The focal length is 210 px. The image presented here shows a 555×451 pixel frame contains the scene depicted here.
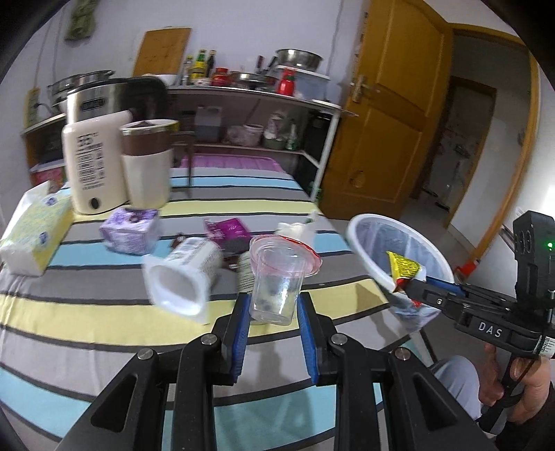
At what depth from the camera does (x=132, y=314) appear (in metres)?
0.166

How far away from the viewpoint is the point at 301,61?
2.792 feet

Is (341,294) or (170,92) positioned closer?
(341,294)

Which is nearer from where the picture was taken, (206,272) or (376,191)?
(206,272)

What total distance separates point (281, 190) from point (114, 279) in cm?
35.6

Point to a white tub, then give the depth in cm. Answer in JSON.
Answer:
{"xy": [184, 274], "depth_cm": 15.9}

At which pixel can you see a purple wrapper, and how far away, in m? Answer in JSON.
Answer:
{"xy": [227, 231], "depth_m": 0.239}

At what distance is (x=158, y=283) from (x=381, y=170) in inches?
58.75

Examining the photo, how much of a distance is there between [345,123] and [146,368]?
131.1 cm

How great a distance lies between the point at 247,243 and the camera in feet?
0.805

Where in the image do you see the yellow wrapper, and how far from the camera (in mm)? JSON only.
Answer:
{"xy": [404, 267], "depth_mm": 175}

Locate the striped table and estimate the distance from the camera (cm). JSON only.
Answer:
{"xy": [104, 319], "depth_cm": 15.0}

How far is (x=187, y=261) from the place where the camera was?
0.554 feet

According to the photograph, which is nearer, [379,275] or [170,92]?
[379,275]

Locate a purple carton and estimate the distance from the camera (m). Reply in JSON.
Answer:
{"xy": [130, 231], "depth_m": 0.204}

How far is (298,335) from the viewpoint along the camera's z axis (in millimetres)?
192

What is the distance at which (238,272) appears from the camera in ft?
0.794

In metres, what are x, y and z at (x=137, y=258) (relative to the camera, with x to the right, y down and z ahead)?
(-0.169, 0.020, 0.222)

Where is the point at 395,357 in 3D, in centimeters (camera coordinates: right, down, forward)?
(4.6, 4.4, 6.3)

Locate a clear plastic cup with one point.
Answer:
(278, 278)

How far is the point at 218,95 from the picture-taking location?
3.398 ft

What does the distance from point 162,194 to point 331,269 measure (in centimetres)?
28.4

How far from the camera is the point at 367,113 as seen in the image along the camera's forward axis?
1.006 m
